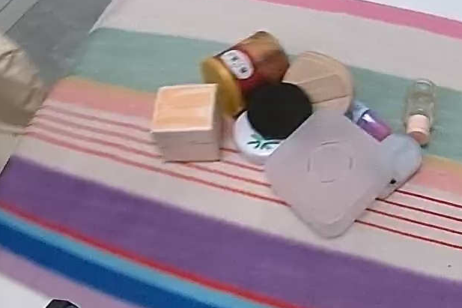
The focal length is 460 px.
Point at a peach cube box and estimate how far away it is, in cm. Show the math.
Position in the image: (186, 121)
Edges: (186, 85), (186, 162)
Size in pixels = 162 - 85 = 77 px
True size ≈ 6.5 cm
Depth = focal length * true size / size in pixels = 460 * 6.5 / 77 = 38.8 cm
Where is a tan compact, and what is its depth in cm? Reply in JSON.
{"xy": [319, 82], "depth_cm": 38.6}
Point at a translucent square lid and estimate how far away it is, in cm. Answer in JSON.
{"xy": [328, 175], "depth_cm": 34.8}
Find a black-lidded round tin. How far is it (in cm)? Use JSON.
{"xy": [272, 123], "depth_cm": 38.5}
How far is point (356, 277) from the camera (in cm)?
33.4
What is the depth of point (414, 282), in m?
0.33
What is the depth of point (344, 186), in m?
0.34
